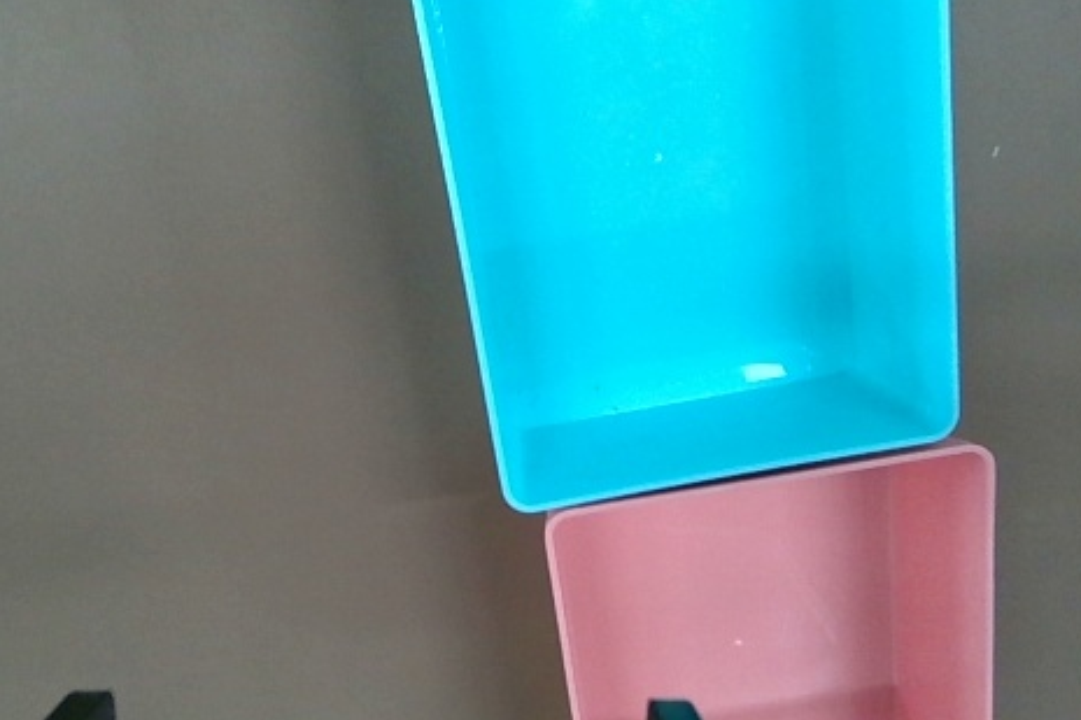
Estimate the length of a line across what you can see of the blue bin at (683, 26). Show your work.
True size: about 25.1 cm
Edge pixels: (449, 182), (949, 95)
Apparent size = sqrt((949 - 449)^2 + (182 - 95)^2) = 508 px
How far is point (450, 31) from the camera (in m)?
0.50
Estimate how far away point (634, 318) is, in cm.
55.2
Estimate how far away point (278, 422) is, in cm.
56.9
